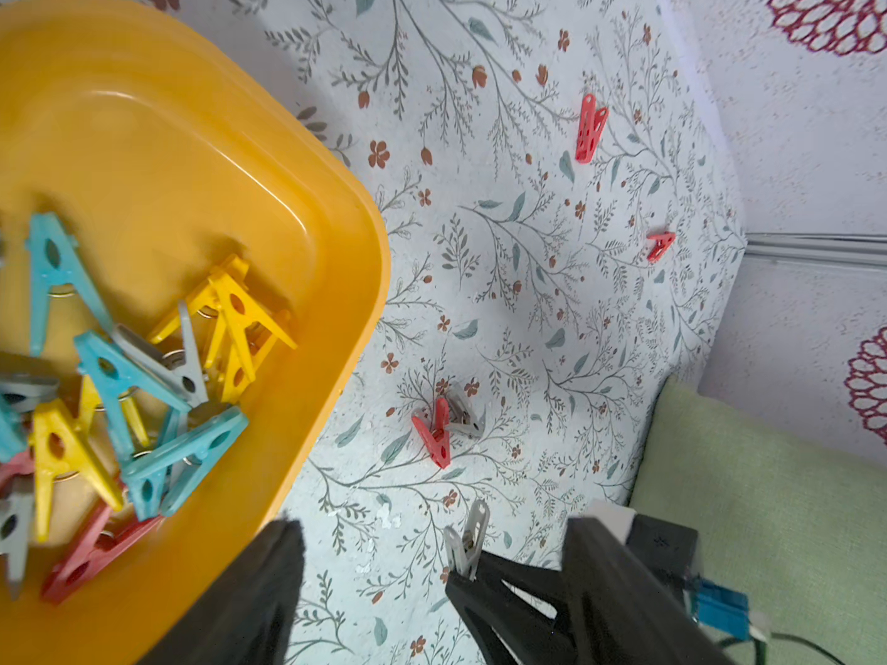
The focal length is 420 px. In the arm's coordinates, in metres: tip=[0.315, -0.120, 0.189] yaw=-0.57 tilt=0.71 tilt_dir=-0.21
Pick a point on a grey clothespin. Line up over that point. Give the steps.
Grey clothespin: pixel (458, 555)
Spot straight below the gripper: (247, 349)
Offset right in the image: about 0.092 m
Offset up in the image: about -0.129 m
Image right, in the arm's axes = (cos(yaw), sin(yaw)) = (cos(-0.57), sin(-0.57)) = (0.842, -0.540)
Image up, in the arm's axes = (-sin(yaw), cos(yaw)) = (0.540, 0.842)
Move = offset right * image right + offset up * image up = 0.092 * (0.842, -0.540) + (-0.129) * (0.540, 0.842) = (0.008, -0.158) m
Goal = tip + move = (0.315, -0.120) + (0.008, -0.158) = (0.323, -0.278) m
Distance to move = sqrt(0.008^2 + (-0.158)^2) = 0.158 m
Already lined up (within 0.02 m)? 0.158 >= 0.02, so no
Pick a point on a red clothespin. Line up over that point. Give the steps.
Red clothespin: pixel (592, 125)
Spot straight below the gripper: (247, 349)
Offset right in the image: about 0.333 m
Offset up in the image: about 0.134 m
Image right, in the arm's axes = (cos(yaw), sin(yaw)) = (cos(-0.57), sin(-0.57)) = (0.842, -0.540)
Image up, in the arm's axes = (-sin(yaw), cos(yaw)) = (0.540, 0.842)
Move = offset right * image right + offset up * image up = 0.333 * (0.842, -0.540) + 0.134 * (0.540, 0.842) = (0.353, -0.067) m
Goal = tip + move = (0.315, -0.120) + (0.353, -0.067) = (0.668, -0.187) m
Distance to move = sqrt(0.353^2 + (-0.067)^2) = 0.359 m
Already lined up (within 0.02 m)? 0.359 >= 0.02, so no
